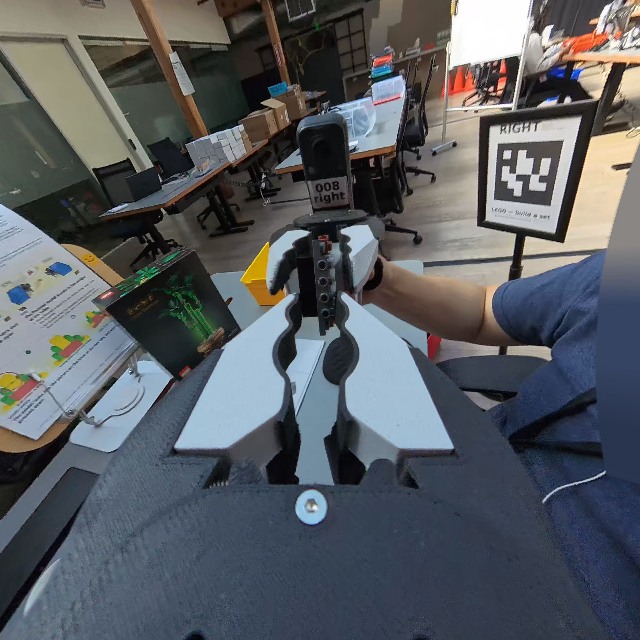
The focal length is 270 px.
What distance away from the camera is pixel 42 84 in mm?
3432

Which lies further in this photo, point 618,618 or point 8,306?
point 8,306

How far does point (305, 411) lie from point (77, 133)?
5.512 meters

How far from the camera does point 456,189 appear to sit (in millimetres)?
2814

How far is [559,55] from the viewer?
2.757 m

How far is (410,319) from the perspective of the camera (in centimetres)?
40.0

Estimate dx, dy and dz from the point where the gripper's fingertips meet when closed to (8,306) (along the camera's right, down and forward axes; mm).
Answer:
(-513, -8, 290)

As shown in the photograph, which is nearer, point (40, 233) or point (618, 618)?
point (618, 618)

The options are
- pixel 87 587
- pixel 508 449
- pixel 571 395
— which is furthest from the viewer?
pixel 571 395

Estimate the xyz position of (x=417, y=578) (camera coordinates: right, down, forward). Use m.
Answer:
(0.015, 0.040, 0.042)

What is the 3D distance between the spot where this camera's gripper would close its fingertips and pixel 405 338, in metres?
0.475

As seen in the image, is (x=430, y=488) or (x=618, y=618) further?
(x=618, y=618)

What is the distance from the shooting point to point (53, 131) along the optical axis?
11.645ft

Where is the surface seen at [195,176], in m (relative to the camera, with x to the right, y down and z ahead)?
(-1.238, -1.420, 2.664)

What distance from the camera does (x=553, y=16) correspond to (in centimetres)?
497.0

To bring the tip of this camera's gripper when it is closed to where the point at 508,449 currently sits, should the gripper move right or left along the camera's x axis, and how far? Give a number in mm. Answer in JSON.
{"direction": "right", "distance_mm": 45}

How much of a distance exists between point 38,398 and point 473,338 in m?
0.724

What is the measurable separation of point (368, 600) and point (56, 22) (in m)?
6.287

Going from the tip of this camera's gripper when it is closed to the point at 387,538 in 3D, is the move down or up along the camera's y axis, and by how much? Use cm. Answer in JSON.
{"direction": "down", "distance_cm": 5.2}

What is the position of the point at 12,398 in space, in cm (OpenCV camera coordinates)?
(-48.6, 12.3, 42.4)

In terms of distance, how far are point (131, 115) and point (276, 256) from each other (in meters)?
6.365

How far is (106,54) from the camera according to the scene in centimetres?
418.1

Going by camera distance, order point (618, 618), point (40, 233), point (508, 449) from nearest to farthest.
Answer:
point (508, 449) → point (618, 618) → point (40, 233)

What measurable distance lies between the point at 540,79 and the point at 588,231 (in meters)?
2.529

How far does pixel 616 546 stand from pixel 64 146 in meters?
5.684

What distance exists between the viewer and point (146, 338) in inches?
20.25

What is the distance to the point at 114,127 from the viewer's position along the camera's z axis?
427.3 cm
